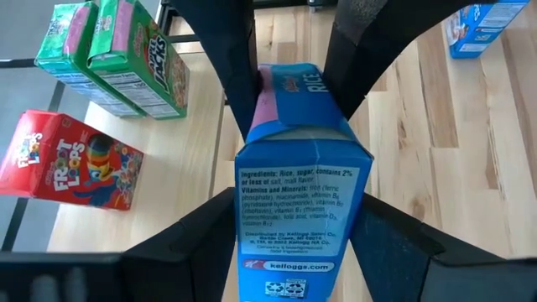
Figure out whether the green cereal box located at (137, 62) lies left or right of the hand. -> left
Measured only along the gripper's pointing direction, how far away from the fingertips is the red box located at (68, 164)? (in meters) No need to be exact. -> 0.12 m
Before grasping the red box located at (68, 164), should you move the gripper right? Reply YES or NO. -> NO
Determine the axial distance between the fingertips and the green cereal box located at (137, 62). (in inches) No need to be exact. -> 7 in
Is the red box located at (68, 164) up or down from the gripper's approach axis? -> down
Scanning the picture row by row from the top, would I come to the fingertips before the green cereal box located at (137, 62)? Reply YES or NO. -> NO
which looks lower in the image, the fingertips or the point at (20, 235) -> the point at (20, 235)
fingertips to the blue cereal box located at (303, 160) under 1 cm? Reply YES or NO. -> NO
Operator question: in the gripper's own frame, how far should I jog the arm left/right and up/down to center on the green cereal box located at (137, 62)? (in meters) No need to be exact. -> left: 0.13 m, then up: 0.05 m
